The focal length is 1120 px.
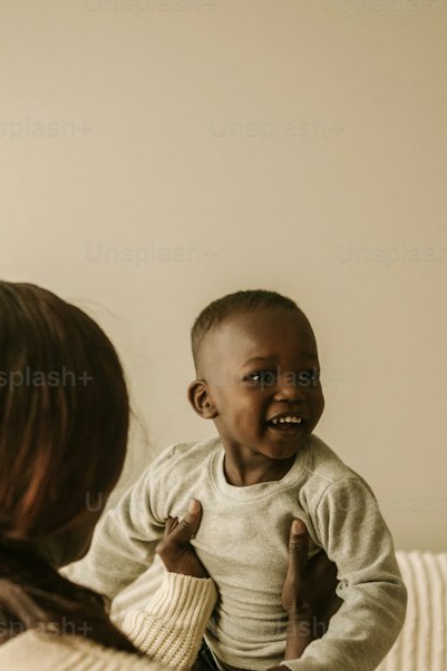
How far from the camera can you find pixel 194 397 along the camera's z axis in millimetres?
1369

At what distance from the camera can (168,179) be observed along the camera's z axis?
2174 mm

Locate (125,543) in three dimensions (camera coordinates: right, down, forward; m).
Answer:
(-0.13, 0.27, 1.42)

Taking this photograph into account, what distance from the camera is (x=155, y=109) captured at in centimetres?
218

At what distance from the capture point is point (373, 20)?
7.17 ft

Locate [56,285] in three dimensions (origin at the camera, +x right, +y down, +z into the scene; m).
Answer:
(-0.32, -0.10, 2.17)

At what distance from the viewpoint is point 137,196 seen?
2.17 m

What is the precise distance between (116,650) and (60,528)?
102 millimetres

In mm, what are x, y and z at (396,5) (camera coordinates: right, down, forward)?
(328, -627, 2187)

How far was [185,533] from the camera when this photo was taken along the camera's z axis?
4.31 feet

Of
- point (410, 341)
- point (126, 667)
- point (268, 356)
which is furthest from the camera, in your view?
point (410, 341)

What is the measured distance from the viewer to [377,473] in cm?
216

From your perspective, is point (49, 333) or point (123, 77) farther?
point (123, 77)

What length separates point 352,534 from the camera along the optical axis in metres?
1.28

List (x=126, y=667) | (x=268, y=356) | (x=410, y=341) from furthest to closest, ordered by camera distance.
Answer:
(x=410, y=341) > (x=268, y=356) > (x=126, y=667)

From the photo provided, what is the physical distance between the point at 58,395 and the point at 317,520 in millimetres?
557

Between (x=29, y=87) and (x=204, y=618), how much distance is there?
126 cm

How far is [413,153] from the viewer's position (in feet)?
7.13

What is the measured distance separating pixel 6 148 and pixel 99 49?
0.86 ft

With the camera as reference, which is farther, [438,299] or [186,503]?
[438,299]

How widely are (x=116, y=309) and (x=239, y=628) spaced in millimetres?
965

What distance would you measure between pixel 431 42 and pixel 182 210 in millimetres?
572

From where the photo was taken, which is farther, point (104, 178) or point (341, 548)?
point (104, 178)
